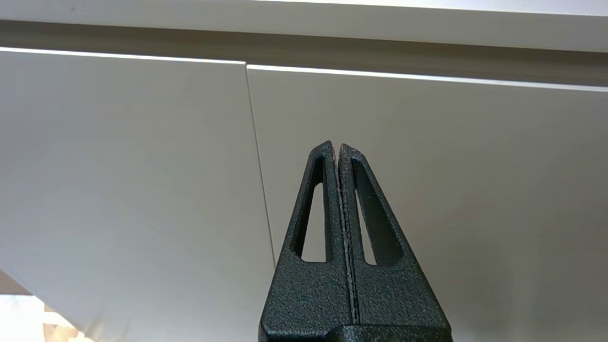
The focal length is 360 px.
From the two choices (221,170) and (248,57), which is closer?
(248,57)

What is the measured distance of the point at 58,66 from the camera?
0.310 meters

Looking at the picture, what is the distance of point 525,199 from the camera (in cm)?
34.3

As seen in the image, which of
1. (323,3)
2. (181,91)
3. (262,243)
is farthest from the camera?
(262,243)

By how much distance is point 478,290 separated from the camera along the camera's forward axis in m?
0.468

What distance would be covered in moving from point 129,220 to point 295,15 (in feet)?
1.204

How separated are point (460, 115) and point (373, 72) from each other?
0.079 metres

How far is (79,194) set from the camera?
45.3 centimetres

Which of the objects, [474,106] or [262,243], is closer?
[474,106]

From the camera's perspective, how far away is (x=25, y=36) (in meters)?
0.301

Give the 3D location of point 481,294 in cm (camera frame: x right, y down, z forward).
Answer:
(23.5, 16.4, 47.1)

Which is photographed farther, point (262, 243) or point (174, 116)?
point (262, 243)

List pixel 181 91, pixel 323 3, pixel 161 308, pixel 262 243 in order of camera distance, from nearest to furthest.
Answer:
pixel 323 3 < pixel 181 91 < pixel 262 243 < pixel 161 308

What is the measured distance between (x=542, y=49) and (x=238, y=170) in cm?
28.2

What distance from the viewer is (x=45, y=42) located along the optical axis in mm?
302

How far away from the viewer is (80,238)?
21.17 inches

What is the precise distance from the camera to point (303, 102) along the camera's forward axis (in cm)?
29.8

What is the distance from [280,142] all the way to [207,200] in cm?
13.8

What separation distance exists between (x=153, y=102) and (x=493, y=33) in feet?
0.920

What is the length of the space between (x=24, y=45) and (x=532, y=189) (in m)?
0.473

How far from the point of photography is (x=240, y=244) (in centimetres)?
48.3

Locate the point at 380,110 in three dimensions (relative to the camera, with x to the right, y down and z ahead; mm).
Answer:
(63, -50, 294)

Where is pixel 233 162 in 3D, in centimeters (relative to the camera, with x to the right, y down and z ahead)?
(-7.2, -0.9, 36.6)
